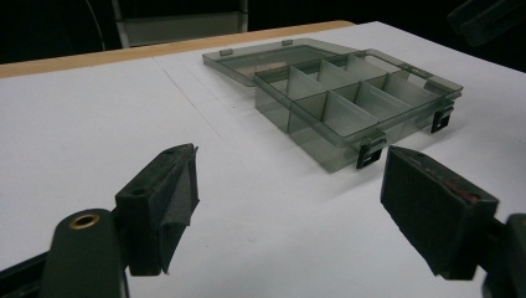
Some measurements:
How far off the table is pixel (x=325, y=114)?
Its height is 1.7 centimeters.
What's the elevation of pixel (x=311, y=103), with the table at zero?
It's 3.2 centimeters up.
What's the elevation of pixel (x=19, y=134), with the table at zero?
Its height is 0.0 centimeters.
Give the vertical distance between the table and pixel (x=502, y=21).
Its height is 11.6 centimeters.
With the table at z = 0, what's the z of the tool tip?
I'd estimate 8.7 centimeters.
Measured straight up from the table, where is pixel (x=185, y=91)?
It's 0.0 centimeters up.
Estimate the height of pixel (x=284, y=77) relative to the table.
Its height is 3.0 centimeters.
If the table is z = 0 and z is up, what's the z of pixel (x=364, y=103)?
Its height is 2.1 centimeters.
